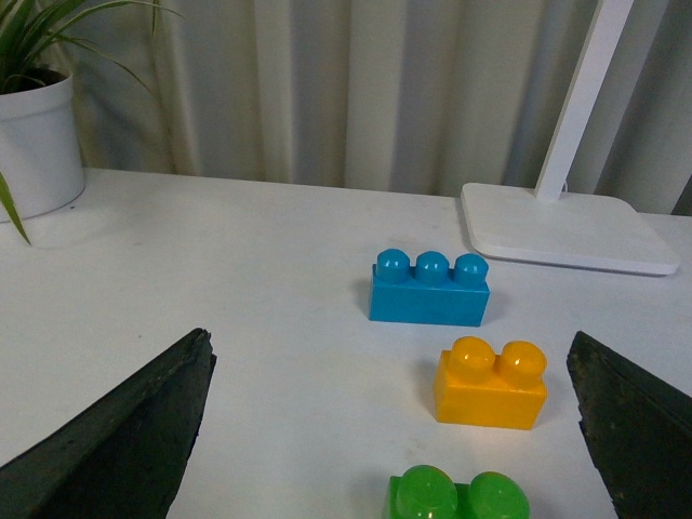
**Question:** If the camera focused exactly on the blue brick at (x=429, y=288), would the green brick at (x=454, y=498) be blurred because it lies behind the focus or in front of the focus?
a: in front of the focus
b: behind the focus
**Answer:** a

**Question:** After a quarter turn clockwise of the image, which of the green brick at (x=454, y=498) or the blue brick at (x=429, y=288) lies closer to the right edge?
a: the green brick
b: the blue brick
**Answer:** b

